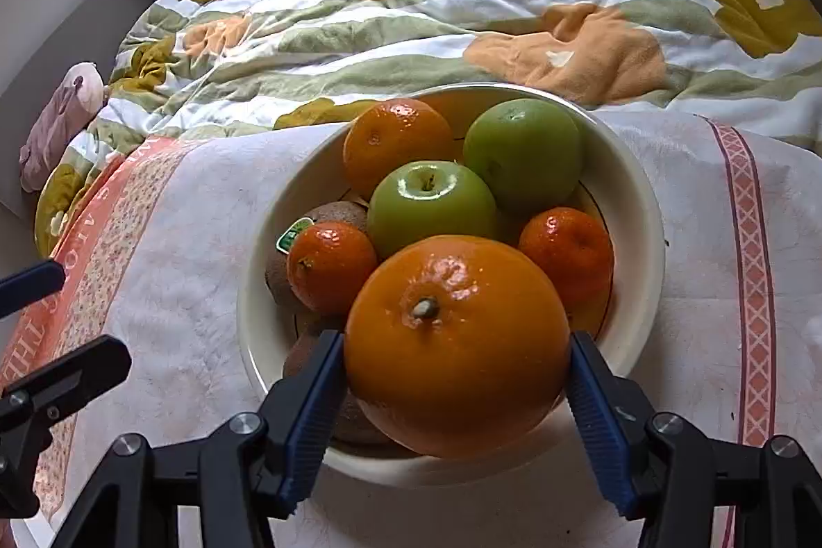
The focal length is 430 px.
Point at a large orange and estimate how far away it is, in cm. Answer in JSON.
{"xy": [458, 328], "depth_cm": 9.1}
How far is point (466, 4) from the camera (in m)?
0.64
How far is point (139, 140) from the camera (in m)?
0.85
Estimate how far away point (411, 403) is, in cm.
9.0
